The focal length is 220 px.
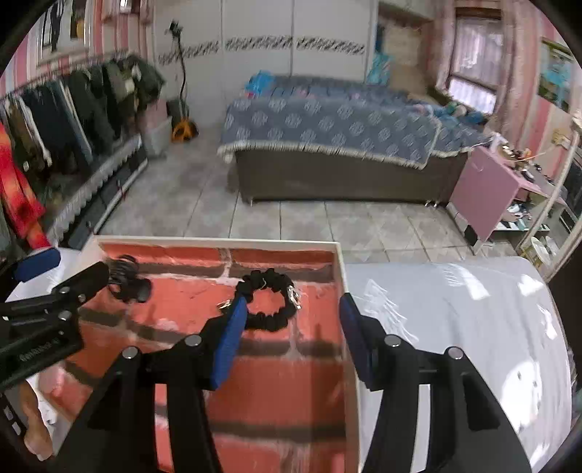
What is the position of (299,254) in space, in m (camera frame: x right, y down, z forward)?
(0.009, 0.017, 0.239)

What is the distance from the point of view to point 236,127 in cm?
107.4

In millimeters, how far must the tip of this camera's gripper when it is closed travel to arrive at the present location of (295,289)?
99

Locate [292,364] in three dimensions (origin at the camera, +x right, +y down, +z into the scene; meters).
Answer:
(0.001, 0.109, 0.173)

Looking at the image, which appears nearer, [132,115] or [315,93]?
[132,115]

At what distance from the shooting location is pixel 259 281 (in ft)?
0.700

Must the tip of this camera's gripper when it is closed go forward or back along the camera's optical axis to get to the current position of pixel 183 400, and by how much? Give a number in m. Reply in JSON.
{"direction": "back", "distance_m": 0.083}

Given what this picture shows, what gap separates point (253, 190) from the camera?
1455 millimetres

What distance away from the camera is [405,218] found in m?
1.494

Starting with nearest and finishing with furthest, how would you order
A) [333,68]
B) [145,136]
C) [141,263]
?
[141,263] < [145,136] < [333,68]

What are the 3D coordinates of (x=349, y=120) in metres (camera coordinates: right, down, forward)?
(0.318, -0.656, 1.093)

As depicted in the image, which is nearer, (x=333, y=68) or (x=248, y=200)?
(x=248, y=200)

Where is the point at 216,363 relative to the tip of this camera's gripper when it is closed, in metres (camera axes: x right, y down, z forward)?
(-0.028, 0.008, -0.060)

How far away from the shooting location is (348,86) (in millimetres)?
2321

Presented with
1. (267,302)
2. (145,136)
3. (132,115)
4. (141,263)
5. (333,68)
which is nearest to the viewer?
(267,302)

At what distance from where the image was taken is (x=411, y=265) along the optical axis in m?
0.256

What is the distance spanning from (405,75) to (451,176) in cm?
215.7

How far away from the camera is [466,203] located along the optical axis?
1319 millimetres

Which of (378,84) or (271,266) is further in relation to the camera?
(378,84)

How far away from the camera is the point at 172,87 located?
2.282m

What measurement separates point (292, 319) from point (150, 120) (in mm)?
2705

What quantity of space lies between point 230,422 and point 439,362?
0.165m

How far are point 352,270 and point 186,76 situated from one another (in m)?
3.401

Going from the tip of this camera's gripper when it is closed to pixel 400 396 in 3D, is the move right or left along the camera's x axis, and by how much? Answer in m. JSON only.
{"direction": "right", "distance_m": 0.031}

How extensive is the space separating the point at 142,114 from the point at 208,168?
1.099 m

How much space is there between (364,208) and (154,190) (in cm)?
176.1

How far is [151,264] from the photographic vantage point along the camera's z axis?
24.2 centimetres
